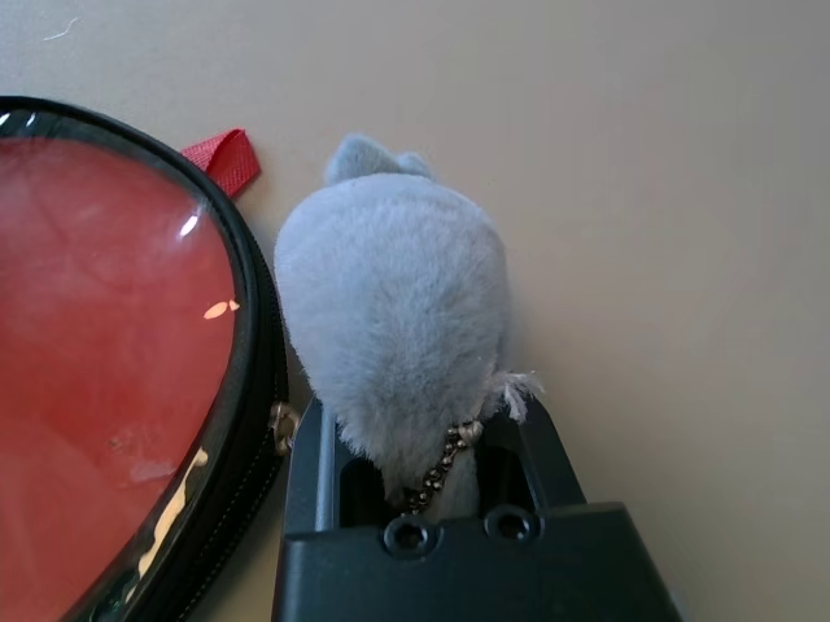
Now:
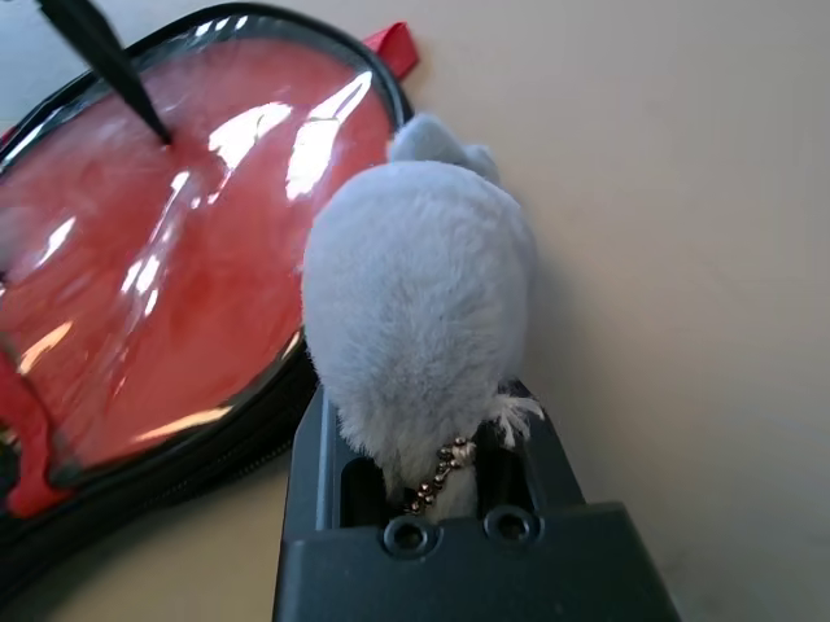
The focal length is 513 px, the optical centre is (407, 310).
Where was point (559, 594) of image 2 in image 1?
on the gripper
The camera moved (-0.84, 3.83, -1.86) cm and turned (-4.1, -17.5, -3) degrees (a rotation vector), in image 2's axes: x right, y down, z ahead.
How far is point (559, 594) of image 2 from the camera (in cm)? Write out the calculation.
Same point in image 1: it moves with the camera, so can't triangulate
Depth by eye ≈ 5.9 cm
